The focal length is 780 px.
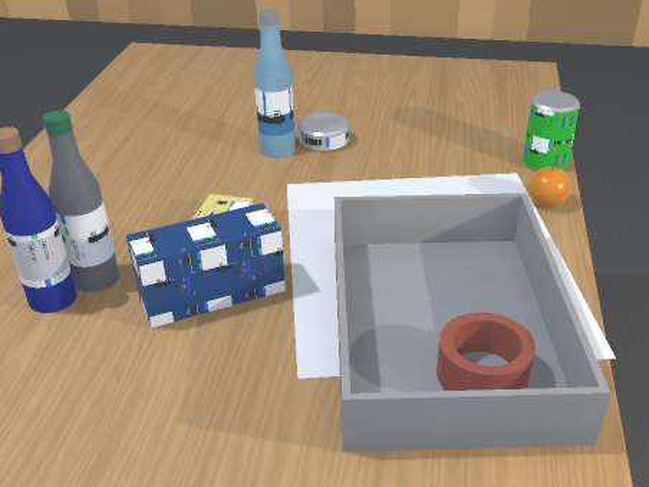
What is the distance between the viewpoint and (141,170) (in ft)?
4.22

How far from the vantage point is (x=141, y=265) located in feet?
2.96

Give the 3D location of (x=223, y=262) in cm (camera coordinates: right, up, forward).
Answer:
(-12.2, -2.3, 94.7)

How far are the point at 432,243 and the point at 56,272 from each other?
1.627ft

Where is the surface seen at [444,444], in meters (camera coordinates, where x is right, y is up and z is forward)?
(0.122, -0.204, 0.779)

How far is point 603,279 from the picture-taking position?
7.497 feet

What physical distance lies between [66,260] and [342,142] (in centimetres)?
53.2

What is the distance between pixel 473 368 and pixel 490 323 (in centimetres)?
8.4

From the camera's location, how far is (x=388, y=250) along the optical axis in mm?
1076

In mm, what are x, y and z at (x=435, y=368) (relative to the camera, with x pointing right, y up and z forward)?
(127, -142, 878)

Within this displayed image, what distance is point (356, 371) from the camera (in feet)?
2.88

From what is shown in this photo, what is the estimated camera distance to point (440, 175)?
4.110ft

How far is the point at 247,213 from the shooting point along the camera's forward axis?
0.98 metres

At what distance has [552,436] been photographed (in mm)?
774

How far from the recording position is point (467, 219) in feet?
3.50
